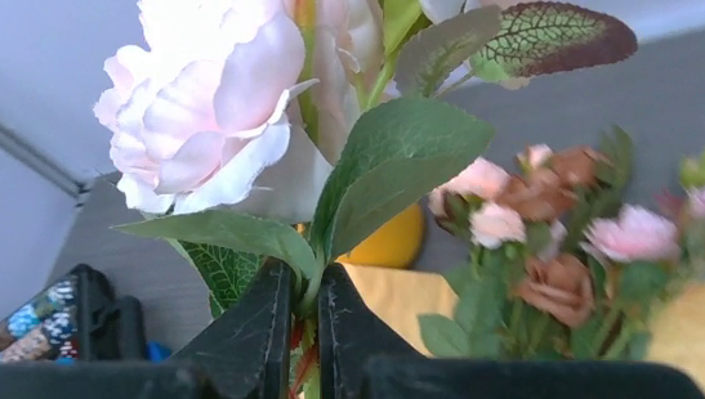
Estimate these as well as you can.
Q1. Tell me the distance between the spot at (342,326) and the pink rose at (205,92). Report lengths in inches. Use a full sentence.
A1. The spot at (342,326) and the pink rose at (205,92) are 2.0 inches apart.

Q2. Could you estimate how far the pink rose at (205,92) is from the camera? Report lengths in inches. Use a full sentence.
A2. The z-distance from the camera to the pink rose at (205,92) is 4.1 inches.

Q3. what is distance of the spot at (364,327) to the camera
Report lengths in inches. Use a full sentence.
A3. The spot at (364,327) lies at roughly 3.7 inches from the camera.

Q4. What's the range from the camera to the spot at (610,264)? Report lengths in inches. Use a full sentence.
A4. Looking through the camera, the spot at (610,264) is about 16.0 inches away.

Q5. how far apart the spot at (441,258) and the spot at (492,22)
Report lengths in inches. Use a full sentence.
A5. The Euclidean distance from the spot at (441,258) to the spot at (492,22) measures 16.3 inches.

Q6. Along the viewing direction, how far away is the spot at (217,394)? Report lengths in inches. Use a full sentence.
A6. From where the picture was taken, the spot at (217,394) is about 1.5 inches away.

